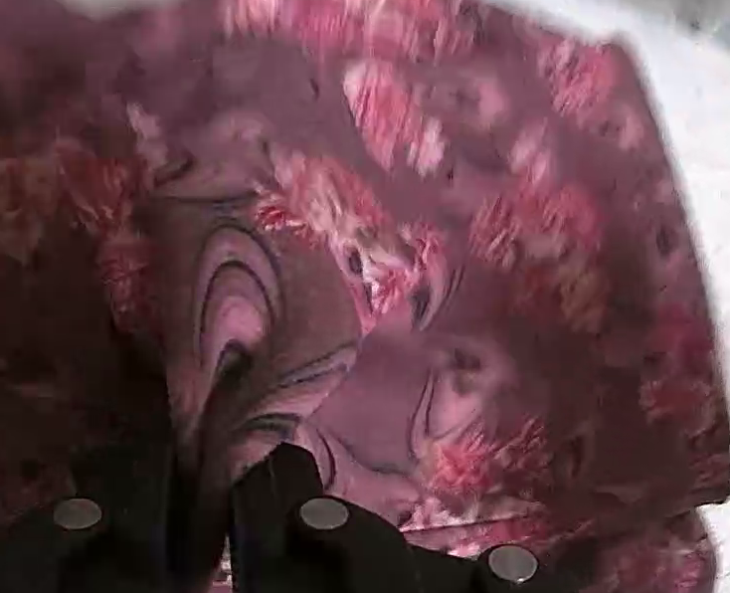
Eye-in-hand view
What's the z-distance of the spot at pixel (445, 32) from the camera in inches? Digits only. 8.3
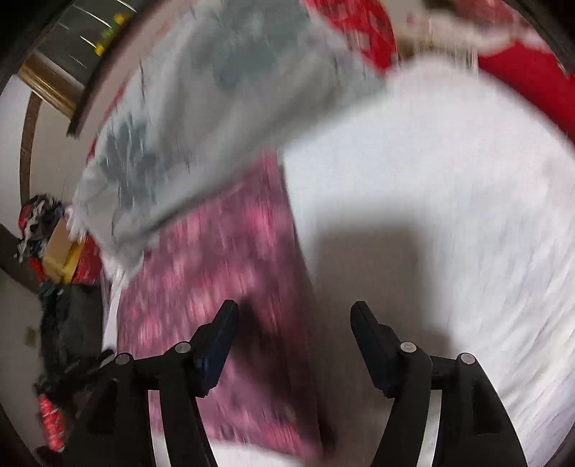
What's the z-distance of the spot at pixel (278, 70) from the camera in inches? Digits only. 7.4
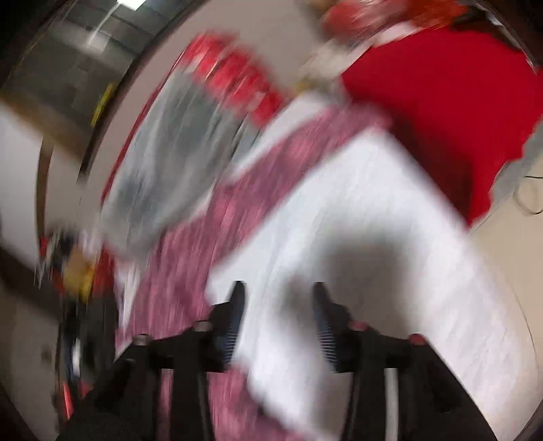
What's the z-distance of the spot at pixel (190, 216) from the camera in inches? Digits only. 19.1
